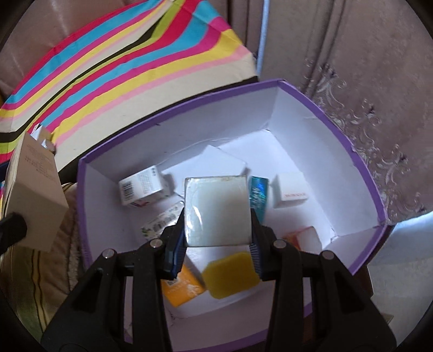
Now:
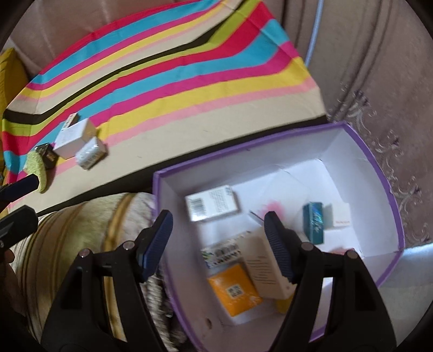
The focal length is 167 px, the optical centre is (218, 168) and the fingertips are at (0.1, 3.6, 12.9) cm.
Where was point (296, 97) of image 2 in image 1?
[224, 67]
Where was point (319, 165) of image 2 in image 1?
[267, 136]
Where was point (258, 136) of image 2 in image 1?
[167, 108]
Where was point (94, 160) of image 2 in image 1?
[44, 159]
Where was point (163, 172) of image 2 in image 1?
[85, 157]
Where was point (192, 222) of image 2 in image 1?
[125, 206]
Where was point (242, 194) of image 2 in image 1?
[176, 175]
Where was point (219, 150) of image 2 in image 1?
[127, 129]
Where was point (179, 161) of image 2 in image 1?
[97, 146]
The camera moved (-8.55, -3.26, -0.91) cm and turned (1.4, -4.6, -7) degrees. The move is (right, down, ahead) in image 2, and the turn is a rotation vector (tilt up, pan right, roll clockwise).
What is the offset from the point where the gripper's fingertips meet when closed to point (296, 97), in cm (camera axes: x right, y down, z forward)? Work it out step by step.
Same point in image 1: (224, 67)
Lens distortion: too large to triangulate
Depth ≈ 23.9 cm
Right of the camera ≈ 13.0 cm
Down from the camera ≈ -11.9 cm
Offset = (right, down, depth) - fingertips = (13.0, -11.9, 23.9) - (0.1, 3.6, 12.9) = (12.9, -15.5, 11.0) cm
Would closing now pinch that exact spot? no
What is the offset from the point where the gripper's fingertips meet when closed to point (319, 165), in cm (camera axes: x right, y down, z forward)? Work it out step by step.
Same point in image 1: (267, 136)
Lens distortion: too large to triangulate
Depth ≈ 29.1 cm
Right of the camera ≈ 20.3 cm
Down from the camera ≈ -0.6 cm
Offset = (right, down, depth) - fingertips = (20.3, -0.6, 29.1) - (0.1, 3.6, 12.9) = (20.2, -4.2, 16.2) cm
Would closing now pinch that exact spot? no
